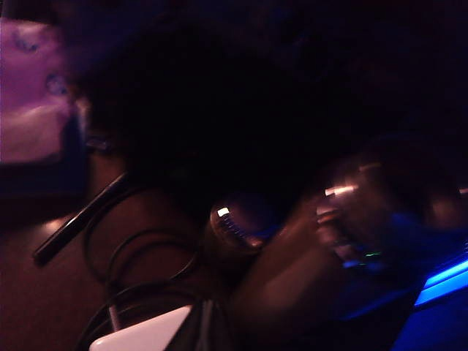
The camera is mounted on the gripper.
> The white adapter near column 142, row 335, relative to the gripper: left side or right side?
left
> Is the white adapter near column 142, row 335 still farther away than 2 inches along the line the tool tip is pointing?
yes
